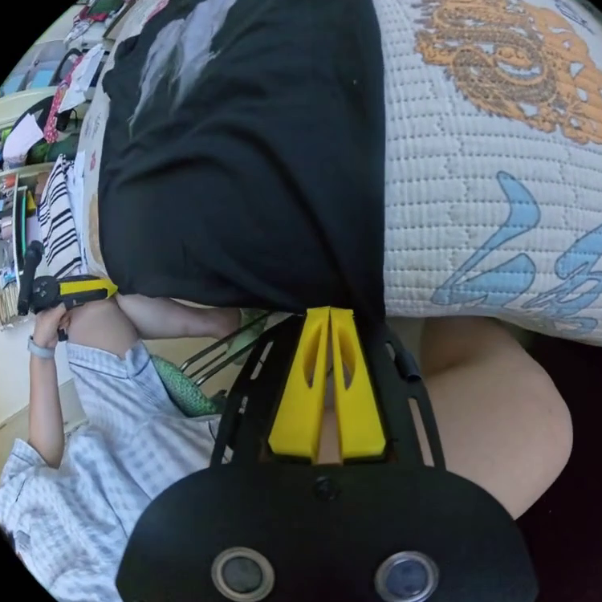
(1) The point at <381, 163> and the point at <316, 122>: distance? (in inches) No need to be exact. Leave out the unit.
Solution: 2
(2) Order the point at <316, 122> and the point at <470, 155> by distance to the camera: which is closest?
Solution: point at <470, 155>
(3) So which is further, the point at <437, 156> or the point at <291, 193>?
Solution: point at <291, 193>
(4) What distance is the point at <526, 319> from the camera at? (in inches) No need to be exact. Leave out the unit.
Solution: 5
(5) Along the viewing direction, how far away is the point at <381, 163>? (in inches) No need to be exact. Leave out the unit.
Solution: 5
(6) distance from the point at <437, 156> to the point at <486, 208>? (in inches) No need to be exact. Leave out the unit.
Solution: 2
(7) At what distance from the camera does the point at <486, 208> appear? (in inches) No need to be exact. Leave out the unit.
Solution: 4
